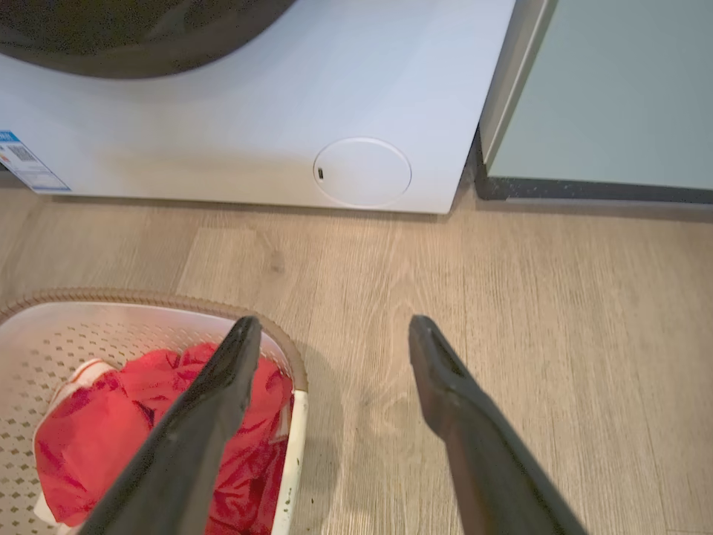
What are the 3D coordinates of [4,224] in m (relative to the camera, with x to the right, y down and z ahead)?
(-0.561, -0.068, 0.532)

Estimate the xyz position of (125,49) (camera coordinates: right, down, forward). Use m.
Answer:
(-0.175, -0.165, 0.259)

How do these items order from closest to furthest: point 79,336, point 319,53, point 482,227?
point 319,53 → point 79,336 → point 482,227

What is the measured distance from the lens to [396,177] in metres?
0.421

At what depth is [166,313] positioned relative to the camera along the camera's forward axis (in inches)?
11.98

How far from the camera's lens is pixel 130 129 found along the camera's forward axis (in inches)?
14.89

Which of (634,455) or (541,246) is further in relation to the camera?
(541,246)

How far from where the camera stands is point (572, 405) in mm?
400

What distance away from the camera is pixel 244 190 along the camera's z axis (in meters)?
0.461

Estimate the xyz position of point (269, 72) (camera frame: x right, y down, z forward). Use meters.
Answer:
(-0.074, -0.168, 0.308)

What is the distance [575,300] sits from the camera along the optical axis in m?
0.456

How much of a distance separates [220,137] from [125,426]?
0.301 metres

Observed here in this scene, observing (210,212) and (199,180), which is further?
(210,212)

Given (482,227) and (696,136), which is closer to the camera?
(696,136)

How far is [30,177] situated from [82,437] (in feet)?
1.276

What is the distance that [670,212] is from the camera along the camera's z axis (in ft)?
1.700

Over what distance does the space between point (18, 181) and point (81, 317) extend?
46.2 centimetres

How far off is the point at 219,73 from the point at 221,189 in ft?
0.585

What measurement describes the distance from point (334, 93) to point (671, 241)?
476 millimetres

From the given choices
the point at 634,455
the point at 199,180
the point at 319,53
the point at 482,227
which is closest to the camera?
the point at 319,53

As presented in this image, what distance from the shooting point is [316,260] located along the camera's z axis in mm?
481

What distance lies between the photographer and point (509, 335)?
43.6cm

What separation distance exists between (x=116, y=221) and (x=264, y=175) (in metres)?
0.269
